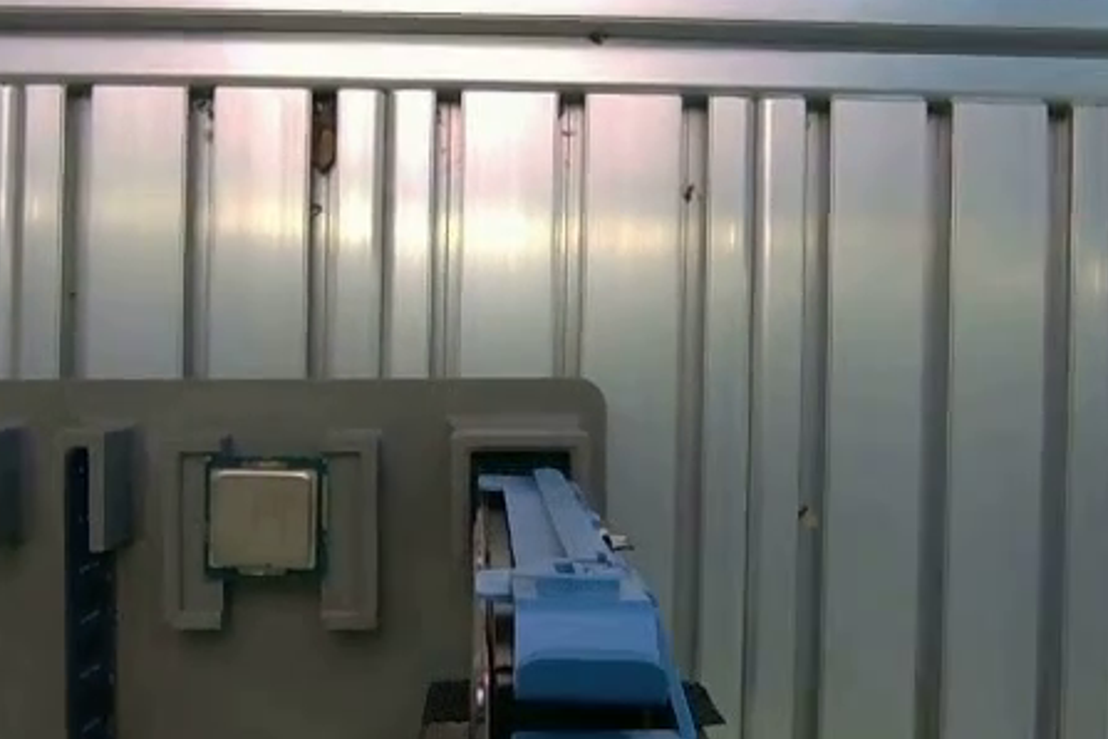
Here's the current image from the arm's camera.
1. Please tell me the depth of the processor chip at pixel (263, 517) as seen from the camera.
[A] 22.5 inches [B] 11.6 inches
[B] 11.6 inches
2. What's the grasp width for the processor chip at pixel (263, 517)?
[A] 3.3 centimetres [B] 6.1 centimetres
[A] 3.3 centimetres
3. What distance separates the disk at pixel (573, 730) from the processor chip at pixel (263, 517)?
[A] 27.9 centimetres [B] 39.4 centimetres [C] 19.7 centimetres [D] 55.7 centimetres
[C] 19.7 centimetres
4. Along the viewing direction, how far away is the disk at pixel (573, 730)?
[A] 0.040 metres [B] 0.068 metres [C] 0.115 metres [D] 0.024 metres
[C] 0.115 metres
